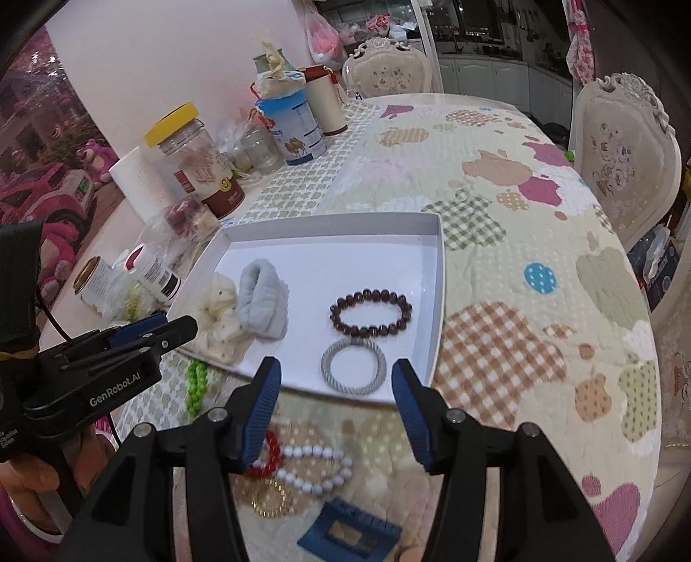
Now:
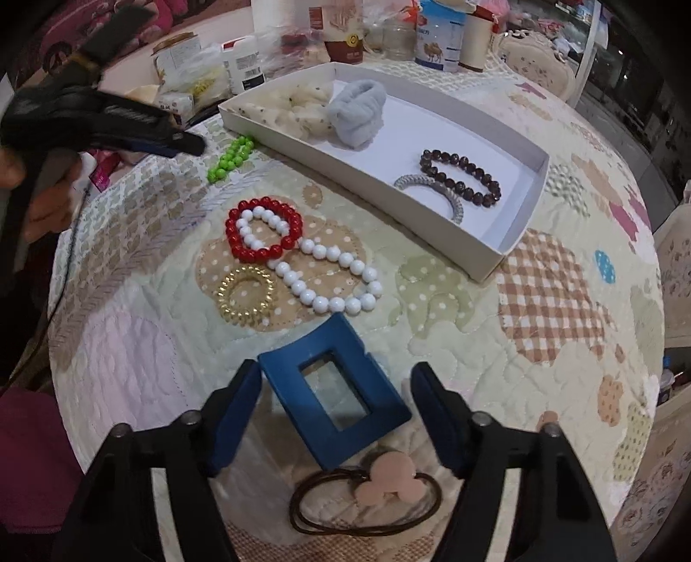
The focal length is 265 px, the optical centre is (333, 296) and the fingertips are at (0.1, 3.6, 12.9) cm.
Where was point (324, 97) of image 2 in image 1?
[230, 298]
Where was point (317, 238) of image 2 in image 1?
[292, 441]
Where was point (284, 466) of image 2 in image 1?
out of view
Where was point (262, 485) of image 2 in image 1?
out of view
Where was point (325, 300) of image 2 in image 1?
[319, 486]
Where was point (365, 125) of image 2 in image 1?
[274, 317]
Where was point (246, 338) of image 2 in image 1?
[286, 522]
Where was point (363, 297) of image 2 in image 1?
[342, 472]
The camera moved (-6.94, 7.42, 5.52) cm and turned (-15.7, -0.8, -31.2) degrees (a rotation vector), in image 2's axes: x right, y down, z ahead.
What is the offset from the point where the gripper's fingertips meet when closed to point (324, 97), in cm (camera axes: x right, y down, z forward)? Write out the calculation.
In image 1: (230, 298)
Lens distortion: too large to triangulate
Estimated depth ≈ 22.1 cm
Right of the camera ≈ -1.0 cm
Down from the camera ≈ -20.8 cm
Offset = (right, down, depth) - fingertips = (-1.0, -20.8, 22.1) - (0.1, 3.6, 12.9) = (-1.1, -24.4, 9.2) cm
Between the fingers? no
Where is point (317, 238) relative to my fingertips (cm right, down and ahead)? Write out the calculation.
In image 1: (292, 441)
Lens distortion: too large to triangulate
Estimated depth ≈ 18.1 cm
Right of the camera = (x - centre x) * depth / focal length = (317 - 333) * 18.1 / 265 = -1.1 cm
Down from the camera = (y - centre y) * depth / focal length = (238 - 296) * 18.1 / 265 = -4.0 cm
Offset = (right, down, depth) - fingertips = (-1.1, -4.0, 18.1) - (0.1, 3.6, 12.9) = (-1.2, -7.6, 5.2) cm
Between the fingers? no
